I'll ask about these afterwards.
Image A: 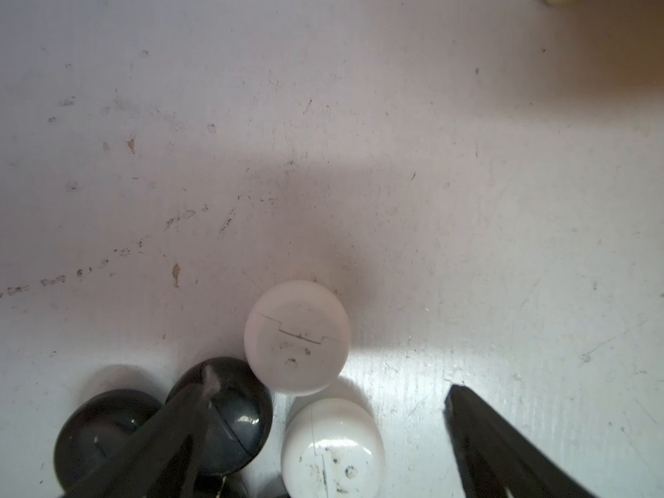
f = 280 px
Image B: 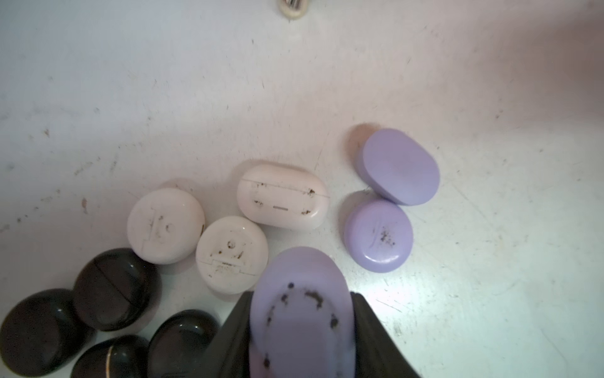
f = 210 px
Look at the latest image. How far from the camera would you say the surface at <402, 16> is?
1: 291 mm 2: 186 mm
2
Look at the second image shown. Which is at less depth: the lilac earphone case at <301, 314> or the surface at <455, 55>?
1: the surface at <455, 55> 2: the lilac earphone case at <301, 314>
2
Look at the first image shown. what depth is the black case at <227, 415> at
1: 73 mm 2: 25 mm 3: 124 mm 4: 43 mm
3
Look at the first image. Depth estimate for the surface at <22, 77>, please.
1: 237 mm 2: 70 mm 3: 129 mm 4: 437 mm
3
